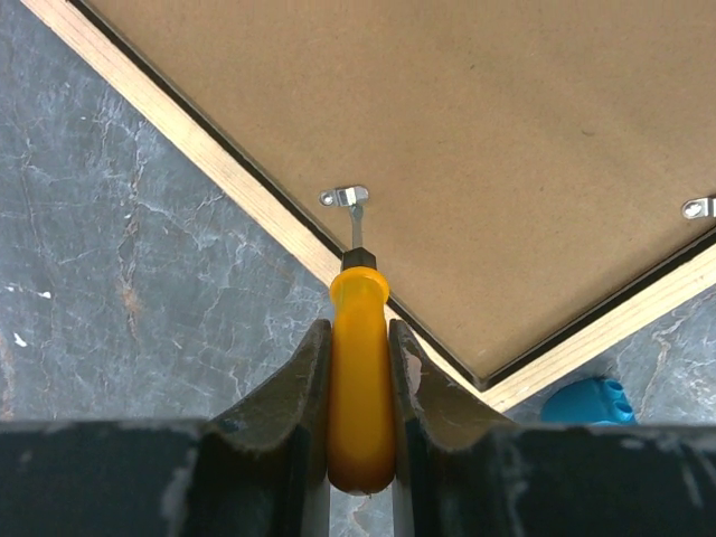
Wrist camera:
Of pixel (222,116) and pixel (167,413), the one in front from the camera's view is pixel (222,116).
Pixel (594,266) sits 20.4 centimetres from the camera.
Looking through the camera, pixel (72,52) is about 22.5 centimetres away.
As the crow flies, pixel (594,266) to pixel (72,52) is 25.5 centimetres.
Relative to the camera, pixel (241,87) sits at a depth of 20.7 centimetres.
